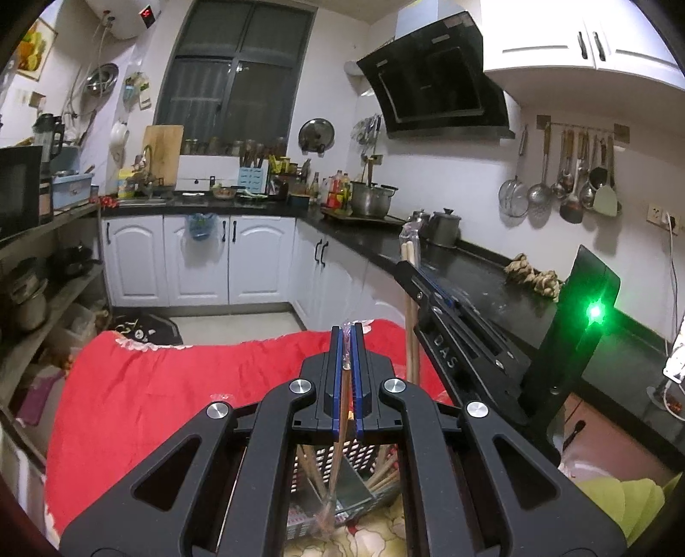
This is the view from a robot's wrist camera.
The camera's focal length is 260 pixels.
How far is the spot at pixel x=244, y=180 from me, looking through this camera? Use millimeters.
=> The distance from the camera to the spot at pixel x=244, y=180 is 1823 millimeters.
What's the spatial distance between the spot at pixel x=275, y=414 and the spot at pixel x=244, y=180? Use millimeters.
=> Straight-line distance, the spot at pixel x=275, y=414 to the spot at pixel x=244, y=180: 2038 millimeters.
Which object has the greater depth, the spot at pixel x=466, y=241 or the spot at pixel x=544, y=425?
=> For the spot at pixel x=466, y=241 versus the spot at pixel x=544, y=425, the deeper object is the spot at pixel x=466, y=241.
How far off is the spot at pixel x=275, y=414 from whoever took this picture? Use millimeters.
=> In this image, the depth of the spot at pixel x=275, y=414 is roughly 65 millimeters.
